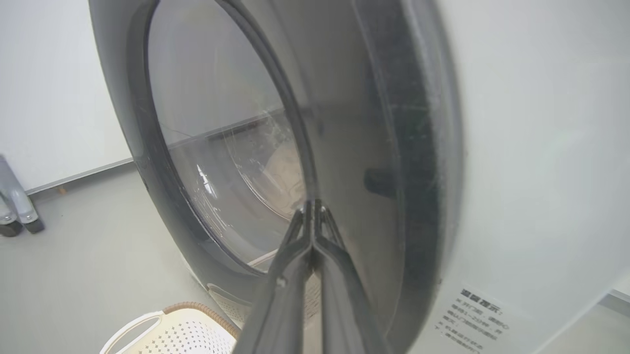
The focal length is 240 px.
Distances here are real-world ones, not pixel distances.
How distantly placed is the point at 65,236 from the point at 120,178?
14.06 inches

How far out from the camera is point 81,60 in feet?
2.564

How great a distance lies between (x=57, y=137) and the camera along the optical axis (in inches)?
32.22

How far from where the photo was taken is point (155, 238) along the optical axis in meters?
0.789

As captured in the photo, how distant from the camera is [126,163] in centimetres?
116.7

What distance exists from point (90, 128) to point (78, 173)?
19.3 cm

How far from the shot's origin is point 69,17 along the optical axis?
695 mm

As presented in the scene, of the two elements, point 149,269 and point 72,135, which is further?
point 72,135

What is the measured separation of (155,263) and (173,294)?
135 millimetres

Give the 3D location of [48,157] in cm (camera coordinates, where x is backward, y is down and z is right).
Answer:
(-82.6, -7.4, -94.1)

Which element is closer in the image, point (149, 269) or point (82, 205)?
point (149, 269)

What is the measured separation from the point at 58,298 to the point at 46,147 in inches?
21.40

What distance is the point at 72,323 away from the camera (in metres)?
0.537

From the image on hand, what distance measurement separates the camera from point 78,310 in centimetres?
56.4

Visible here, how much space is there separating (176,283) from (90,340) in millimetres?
203

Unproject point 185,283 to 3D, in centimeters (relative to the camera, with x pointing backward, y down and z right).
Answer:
(-66.2, 28.9, -35.1)

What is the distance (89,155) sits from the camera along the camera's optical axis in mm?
938

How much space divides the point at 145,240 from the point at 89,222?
9.30 inches

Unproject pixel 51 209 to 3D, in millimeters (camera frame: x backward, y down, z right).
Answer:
(-847, 112, -953)

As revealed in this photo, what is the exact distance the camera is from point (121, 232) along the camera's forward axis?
0.797 meters
